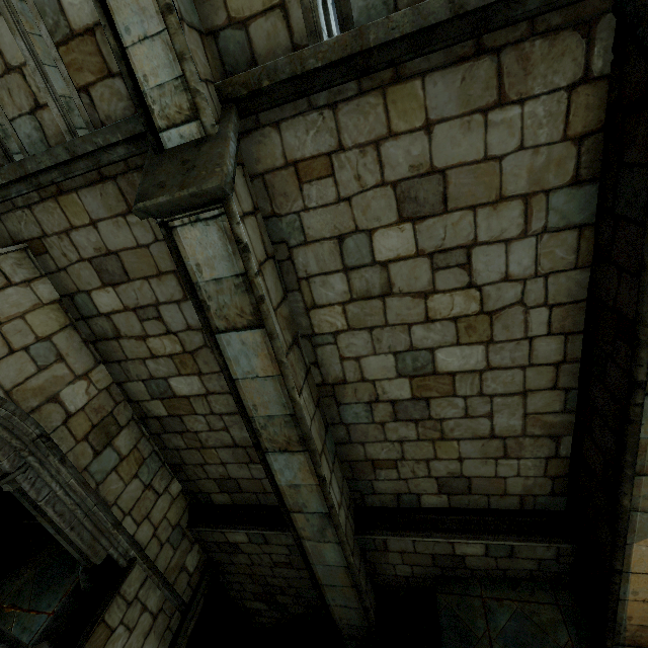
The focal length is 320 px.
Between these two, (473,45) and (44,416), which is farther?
(44,416)

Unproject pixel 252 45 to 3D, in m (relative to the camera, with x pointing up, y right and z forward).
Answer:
(2.39, -0.61, 2.77)

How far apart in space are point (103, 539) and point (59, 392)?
2181 millimetres

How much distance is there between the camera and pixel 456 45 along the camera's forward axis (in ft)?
8.17

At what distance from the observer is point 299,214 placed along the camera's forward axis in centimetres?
332

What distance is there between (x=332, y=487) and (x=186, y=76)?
4.75 meters

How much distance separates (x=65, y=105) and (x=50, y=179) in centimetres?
78

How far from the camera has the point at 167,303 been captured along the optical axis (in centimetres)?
414

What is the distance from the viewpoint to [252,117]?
9.79ft

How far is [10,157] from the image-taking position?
369 cm

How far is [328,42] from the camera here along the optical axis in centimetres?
253

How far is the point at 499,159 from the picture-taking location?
2785mm

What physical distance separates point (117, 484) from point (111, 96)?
198 inches

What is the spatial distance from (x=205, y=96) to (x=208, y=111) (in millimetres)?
110

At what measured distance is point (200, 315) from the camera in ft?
10.7

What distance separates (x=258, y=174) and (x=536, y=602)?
678 cm

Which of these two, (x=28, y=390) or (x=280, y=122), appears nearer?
(x=280, y=122)

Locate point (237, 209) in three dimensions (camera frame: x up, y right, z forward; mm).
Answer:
(1036, -781, 2922)

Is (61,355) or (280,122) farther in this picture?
(61,355)

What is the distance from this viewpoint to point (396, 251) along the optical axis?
130 inches

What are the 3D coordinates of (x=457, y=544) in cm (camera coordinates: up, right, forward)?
(-325, 197, 479)

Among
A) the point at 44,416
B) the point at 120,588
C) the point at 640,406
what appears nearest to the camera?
the point at 640,406

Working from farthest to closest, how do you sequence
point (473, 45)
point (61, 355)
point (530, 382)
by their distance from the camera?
point (61, 355), point (530, 382), point (473, 45)
